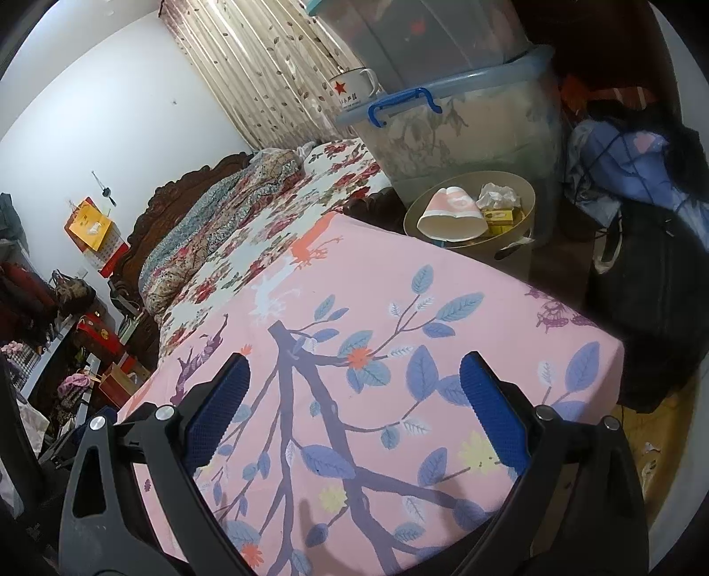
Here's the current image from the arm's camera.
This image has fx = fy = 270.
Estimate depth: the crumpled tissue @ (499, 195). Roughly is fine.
15 inches

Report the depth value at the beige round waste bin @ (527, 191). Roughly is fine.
13 inches

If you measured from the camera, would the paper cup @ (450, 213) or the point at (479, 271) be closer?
The point at (479, 271)

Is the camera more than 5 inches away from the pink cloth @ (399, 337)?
Yes

